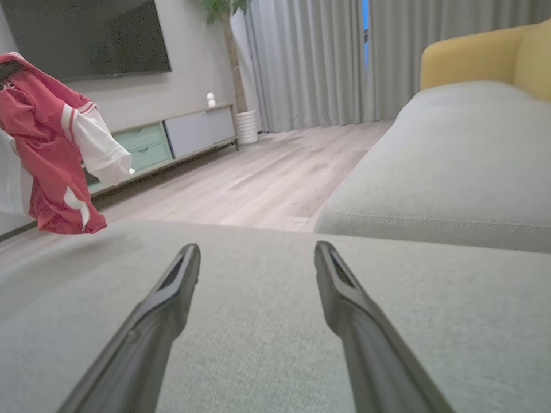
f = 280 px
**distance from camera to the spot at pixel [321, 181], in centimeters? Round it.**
Approximately 174 centimeters.

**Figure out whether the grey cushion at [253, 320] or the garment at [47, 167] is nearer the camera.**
That's the grey cushion.

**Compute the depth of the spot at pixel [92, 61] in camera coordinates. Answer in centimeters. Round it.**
Somewhere near 206 centimeters.

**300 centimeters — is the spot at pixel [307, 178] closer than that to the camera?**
yes

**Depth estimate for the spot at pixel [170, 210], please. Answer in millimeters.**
Roughly 1709 millimeters.

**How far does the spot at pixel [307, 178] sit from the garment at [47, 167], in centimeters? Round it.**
158 centimeters

